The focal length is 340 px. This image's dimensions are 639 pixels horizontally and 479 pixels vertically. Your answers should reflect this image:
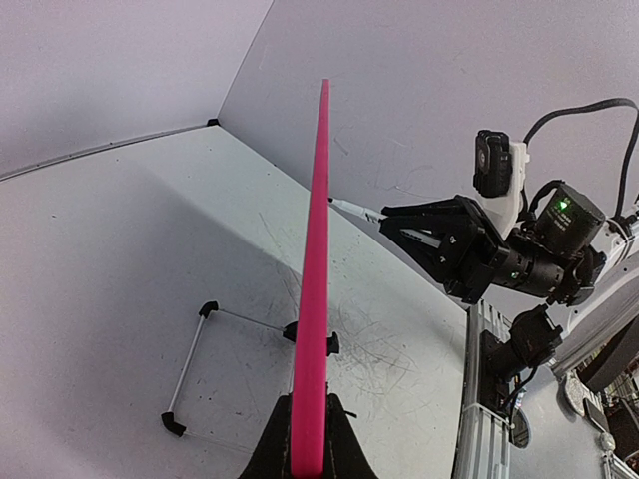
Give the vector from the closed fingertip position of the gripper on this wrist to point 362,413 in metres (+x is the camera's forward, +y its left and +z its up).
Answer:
(0.272, -0.062, -0.164)

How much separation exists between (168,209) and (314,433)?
462 mm

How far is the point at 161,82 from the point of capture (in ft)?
1.775

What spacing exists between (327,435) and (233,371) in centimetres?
29.3

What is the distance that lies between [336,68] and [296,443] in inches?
27.00

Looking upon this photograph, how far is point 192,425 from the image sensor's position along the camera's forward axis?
26.7 centimetres

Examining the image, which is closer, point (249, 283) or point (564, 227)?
point (564, 227)

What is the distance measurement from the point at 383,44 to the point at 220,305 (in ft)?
1.799

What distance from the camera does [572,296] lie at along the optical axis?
288 mm

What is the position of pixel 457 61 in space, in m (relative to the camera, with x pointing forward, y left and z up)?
(0.536, -0.272, 0.319)

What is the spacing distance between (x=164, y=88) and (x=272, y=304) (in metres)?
0.448

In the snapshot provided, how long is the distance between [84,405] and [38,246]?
195 mm

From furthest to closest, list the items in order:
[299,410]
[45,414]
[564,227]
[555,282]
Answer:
[555,282] → [564,227] → [45,414] → [299,410]

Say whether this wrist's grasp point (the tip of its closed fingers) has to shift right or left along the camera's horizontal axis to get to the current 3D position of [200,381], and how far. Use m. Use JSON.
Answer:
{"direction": "left", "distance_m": 0.111}

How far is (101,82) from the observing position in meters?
0.425

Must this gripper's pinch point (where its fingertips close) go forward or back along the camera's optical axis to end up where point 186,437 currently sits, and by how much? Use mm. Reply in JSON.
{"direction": "forward", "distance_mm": 162}

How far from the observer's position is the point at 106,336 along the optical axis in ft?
0.935

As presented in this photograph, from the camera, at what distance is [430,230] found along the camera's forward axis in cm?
28.2

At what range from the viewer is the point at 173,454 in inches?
9.32

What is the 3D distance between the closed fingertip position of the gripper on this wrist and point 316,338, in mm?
35

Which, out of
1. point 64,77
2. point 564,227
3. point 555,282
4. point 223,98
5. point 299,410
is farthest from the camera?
point 223,98

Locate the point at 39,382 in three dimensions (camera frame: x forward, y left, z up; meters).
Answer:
(0.213, 0.240, -0.132)

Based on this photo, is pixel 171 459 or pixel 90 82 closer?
pixel 171 459

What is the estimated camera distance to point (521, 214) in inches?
11.29

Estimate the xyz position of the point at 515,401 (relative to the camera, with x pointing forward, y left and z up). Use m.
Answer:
(0.472, -0.359, -0.295)

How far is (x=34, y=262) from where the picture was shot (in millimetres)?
289

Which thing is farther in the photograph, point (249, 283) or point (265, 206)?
point (265, 206)
